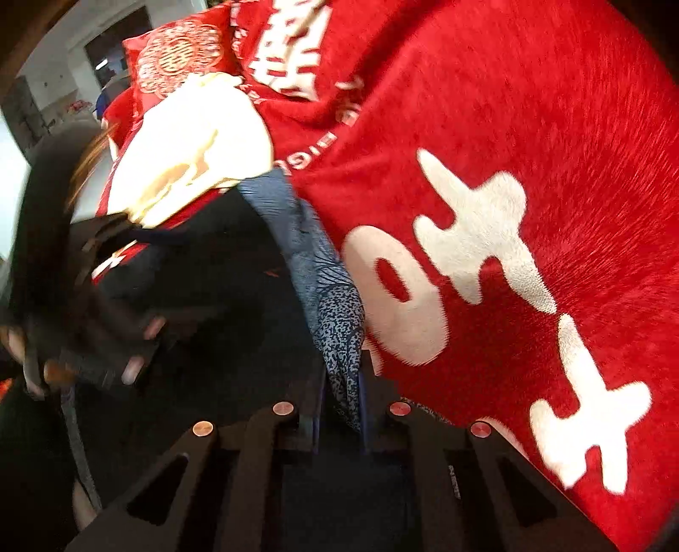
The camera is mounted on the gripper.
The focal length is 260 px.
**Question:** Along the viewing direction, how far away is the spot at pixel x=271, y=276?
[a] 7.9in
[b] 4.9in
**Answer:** a

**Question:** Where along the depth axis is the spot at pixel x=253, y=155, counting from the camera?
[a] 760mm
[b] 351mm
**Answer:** b

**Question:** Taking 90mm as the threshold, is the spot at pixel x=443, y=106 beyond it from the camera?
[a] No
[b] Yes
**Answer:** b

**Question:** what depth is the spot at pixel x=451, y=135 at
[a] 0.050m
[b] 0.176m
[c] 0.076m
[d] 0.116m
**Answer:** b

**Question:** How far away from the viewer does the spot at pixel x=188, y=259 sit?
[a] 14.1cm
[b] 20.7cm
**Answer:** b

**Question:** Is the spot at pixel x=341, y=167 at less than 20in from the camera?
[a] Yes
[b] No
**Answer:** a

